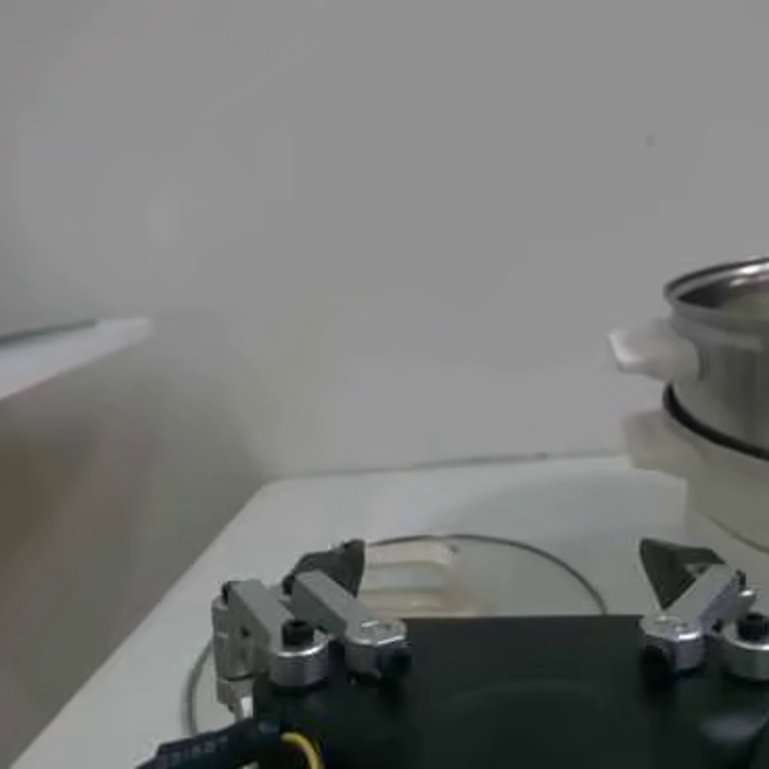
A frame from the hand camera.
the handle @ x=655, y=354 span across: 2.0 inches
